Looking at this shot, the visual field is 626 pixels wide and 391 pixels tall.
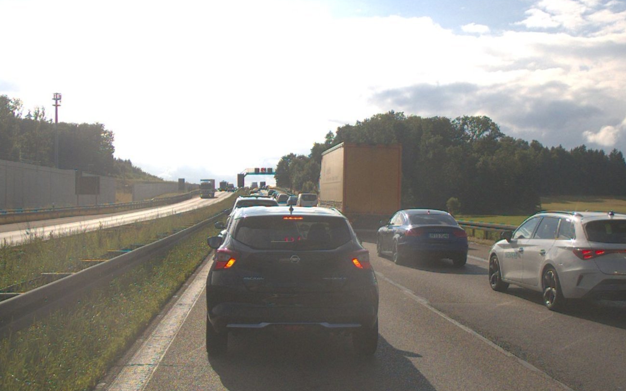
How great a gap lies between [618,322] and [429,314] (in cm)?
247

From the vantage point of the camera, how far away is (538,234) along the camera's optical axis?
12756 mm

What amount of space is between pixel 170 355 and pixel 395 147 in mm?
26967

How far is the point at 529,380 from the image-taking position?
6820 mm

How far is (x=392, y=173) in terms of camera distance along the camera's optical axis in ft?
111

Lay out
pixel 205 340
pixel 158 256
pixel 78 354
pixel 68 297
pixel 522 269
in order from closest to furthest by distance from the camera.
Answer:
pixel 78 354 → pixel 68 297 → pixel 205 340 → pixel 522 269 → pixel 158 256

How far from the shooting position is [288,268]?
750cm

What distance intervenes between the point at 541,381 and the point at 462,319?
3575 millimetres

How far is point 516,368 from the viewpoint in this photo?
24.1 feet

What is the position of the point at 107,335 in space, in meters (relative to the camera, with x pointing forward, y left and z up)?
(7.98, 2.13, -1.38)

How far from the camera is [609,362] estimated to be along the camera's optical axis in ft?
25.0

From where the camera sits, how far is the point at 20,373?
5.48 m

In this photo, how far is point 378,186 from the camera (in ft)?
111

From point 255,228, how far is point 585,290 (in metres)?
5.64

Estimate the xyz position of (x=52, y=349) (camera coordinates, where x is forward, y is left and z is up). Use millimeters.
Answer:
(6326, 2134, -1202)

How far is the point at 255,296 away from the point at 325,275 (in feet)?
2.35

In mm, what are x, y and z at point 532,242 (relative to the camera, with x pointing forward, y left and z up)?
(12811, -3596, -741)

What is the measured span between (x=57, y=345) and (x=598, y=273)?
24.2 ft

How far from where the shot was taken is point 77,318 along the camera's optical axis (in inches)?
331

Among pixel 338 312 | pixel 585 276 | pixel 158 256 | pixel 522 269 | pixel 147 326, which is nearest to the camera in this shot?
pixel 338 312

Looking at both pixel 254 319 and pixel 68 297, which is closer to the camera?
pixel 254 319

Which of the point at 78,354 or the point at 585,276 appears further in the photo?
the point at 585,276

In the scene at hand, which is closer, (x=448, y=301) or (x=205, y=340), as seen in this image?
(x=205, y=340)
